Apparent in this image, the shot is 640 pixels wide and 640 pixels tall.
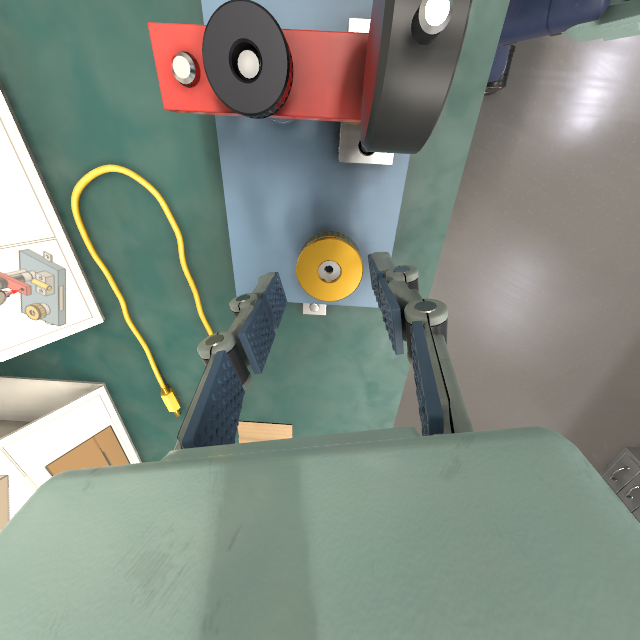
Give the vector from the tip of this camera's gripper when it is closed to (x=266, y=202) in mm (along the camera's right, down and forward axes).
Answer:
(-43, -72, 41)

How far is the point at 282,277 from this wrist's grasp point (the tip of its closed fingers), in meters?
0.083

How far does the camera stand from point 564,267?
3.456 ft

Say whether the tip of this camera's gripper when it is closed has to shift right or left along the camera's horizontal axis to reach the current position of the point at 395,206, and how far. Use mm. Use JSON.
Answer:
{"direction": "right", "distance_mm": 53}

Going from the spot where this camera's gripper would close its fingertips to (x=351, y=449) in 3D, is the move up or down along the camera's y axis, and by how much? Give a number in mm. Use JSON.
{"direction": "down", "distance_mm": 37}

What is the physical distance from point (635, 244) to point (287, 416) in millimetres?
1387

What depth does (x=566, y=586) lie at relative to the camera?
2.8cm

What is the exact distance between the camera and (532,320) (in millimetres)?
1174

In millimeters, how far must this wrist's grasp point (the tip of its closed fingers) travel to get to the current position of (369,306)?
92

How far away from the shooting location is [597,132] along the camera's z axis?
2.756 ft

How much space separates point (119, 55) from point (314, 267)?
0.192m

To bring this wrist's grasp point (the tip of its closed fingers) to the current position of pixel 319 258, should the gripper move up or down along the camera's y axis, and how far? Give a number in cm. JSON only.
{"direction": "up", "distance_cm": 2.7}

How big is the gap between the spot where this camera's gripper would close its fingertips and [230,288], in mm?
138

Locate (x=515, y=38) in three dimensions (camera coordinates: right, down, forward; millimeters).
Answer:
(263, -379, 377)

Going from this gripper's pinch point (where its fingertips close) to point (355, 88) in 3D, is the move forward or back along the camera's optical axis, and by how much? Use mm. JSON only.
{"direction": "back", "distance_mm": 51}

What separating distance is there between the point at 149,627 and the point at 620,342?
176.8 centimetres

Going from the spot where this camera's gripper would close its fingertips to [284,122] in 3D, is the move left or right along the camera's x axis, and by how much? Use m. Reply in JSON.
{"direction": "left", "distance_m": 0.025}

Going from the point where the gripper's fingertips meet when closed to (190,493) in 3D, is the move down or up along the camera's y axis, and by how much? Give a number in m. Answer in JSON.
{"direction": "down", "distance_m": 0.044}

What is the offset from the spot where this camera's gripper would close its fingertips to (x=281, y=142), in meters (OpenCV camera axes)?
(-0.029, -0.105, 0.021)

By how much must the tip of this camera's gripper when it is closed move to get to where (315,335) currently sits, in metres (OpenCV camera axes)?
(-0.008, 0.033, 0.128)
